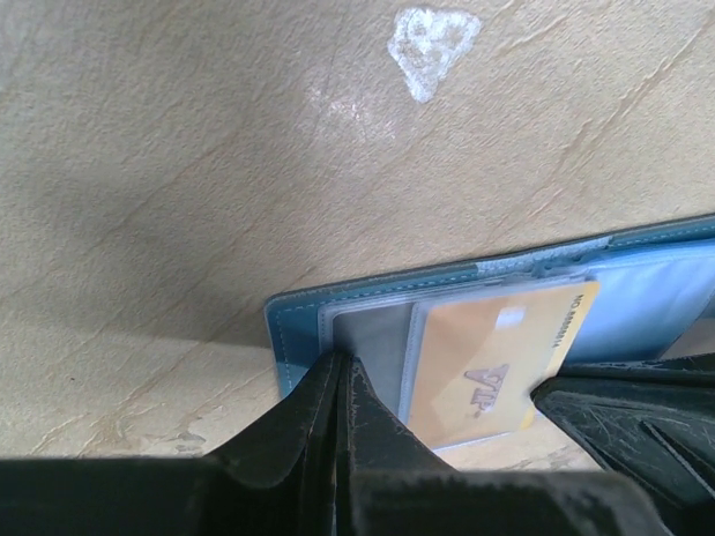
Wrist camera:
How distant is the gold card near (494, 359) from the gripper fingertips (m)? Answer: 0.052 metres
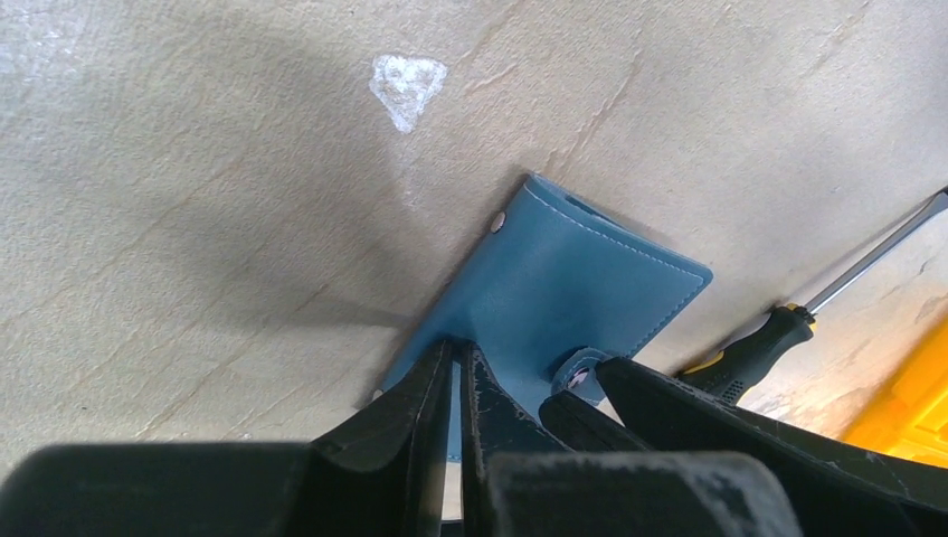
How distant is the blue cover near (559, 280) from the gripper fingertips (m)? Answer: 0.039 metres
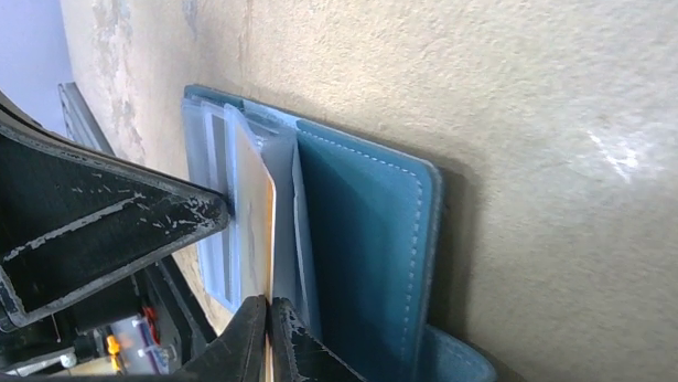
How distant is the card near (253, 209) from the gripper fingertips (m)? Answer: 0.034 metres
